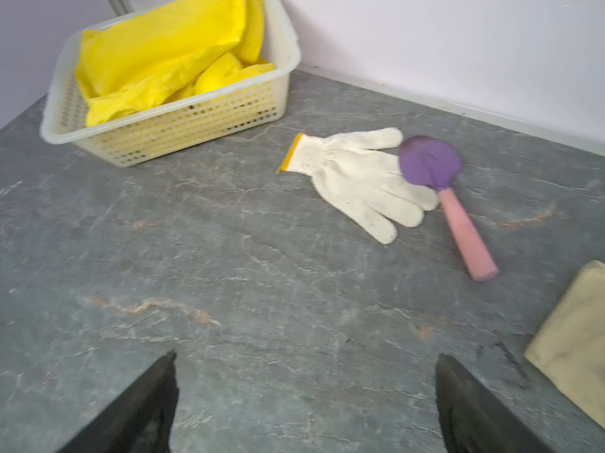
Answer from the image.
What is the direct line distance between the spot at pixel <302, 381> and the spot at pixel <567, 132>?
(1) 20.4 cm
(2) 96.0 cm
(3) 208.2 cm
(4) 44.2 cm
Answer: 4
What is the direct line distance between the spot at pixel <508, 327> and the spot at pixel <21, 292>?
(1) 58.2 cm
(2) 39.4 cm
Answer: 1
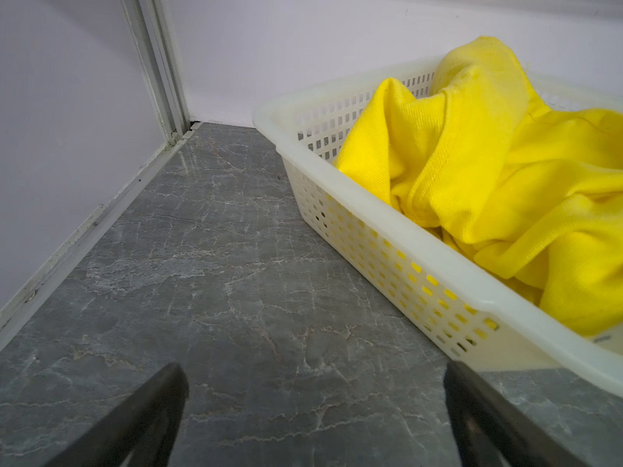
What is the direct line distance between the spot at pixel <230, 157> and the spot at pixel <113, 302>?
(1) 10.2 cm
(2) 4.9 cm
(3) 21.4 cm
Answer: 3
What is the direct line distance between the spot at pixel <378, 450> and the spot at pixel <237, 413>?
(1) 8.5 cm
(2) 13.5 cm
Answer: 1
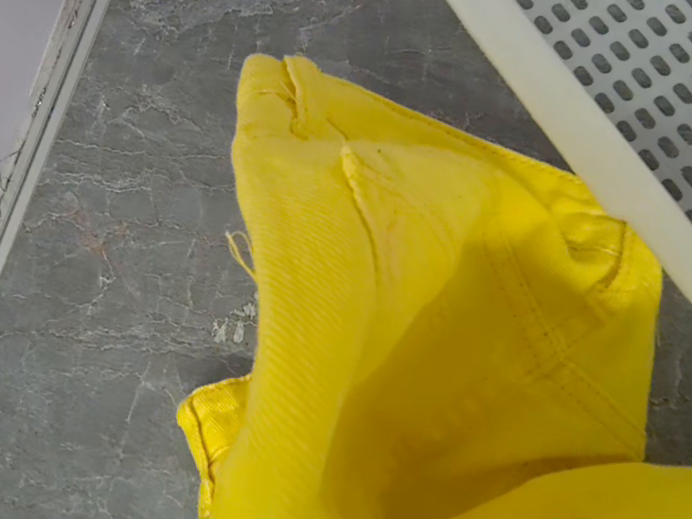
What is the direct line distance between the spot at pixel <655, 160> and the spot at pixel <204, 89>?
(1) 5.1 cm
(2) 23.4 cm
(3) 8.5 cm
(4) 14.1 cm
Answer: 2
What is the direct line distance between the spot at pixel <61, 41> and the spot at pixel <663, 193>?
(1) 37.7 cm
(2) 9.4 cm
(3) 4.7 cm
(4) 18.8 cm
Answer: 1
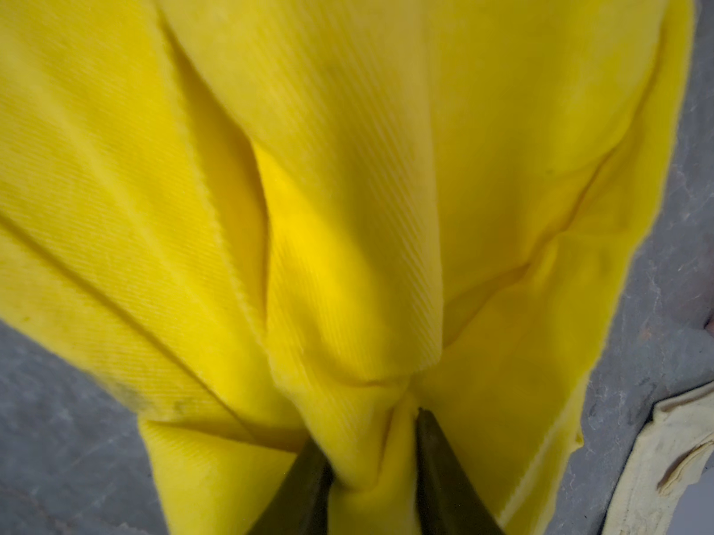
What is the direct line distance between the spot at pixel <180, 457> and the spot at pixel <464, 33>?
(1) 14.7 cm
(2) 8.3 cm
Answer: 1
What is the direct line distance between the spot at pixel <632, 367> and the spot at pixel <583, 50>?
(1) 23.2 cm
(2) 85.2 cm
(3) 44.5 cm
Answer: 1
